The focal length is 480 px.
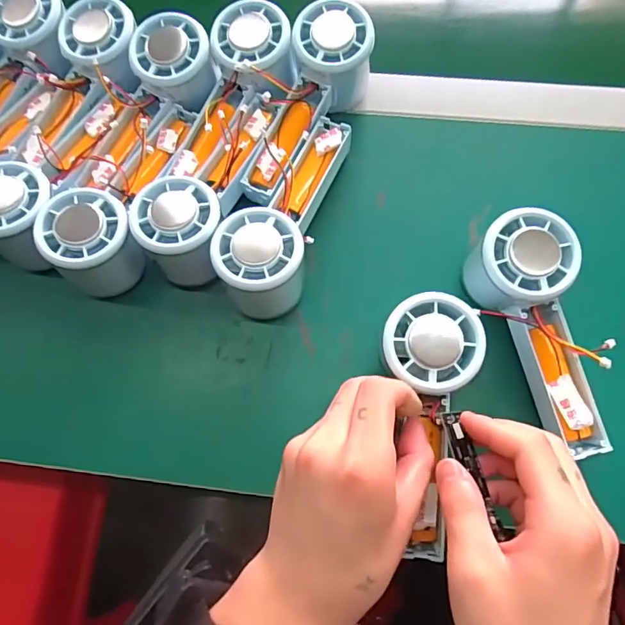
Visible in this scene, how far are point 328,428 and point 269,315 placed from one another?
0.411ft

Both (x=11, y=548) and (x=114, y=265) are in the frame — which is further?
(x=11, y=548)

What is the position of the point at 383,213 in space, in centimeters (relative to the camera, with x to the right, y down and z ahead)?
(5.4, -7.5, 36.8)

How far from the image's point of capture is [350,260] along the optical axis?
1.163 ft

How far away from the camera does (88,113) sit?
364 mm

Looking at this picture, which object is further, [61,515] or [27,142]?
[61,515]

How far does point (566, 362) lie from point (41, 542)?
519 mm

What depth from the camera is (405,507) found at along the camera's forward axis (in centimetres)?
24.6

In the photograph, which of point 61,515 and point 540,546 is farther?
point 61,515

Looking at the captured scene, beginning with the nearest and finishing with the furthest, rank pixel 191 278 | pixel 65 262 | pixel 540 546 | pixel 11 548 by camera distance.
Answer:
pixel 540 546, pixel 65 262, pixel 191 278, pixel 11 548

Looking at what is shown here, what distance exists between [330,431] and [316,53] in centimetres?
26.2

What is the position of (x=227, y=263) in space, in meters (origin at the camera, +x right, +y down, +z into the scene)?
(-0.052, -0.030, 0.296)

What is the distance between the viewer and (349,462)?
0.717 feet

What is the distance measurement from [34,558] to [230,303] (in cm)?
36.9

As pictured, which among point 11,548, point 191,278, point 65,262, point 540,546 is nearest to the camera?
point 540,546

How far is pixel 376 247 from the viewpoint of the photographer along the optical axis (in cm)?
35.8

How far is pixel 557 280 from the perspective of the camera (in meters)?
0.287

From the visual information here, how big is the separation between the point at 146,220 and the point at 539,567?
0.921 ft

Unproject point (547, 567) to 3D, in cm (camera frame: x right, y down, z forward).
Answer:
(9.9, 10.8, 20.4)

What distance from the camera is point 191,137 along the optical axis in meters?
0.353

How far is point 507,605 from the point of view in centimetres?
20.7

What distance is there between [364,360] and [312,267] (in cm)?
7.8

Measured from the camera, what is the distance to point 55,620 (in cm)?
50.7
